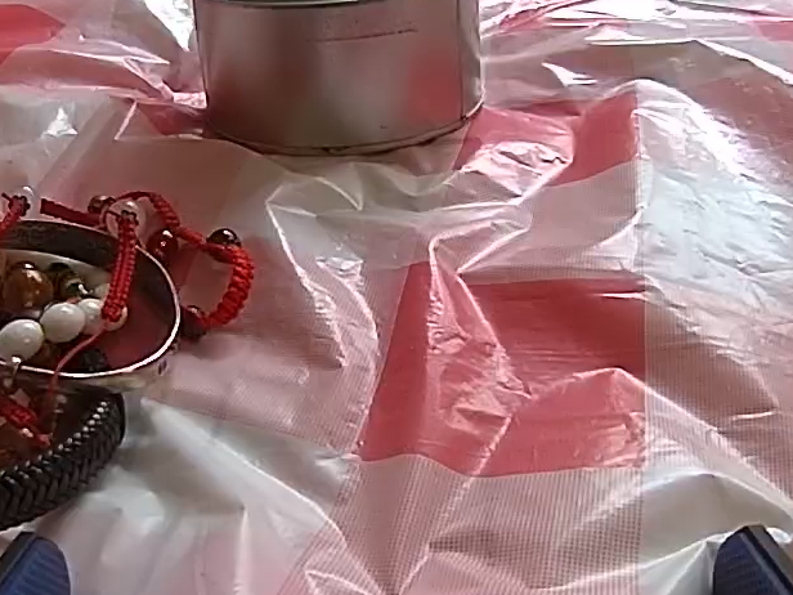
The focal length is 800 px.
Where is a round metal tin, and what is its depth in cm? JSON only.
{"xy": [337, 59], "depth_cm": 22.3}
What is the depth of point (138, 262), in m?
0.182
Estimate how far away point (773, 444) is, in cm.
13.6
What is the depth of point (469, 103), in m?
0.256
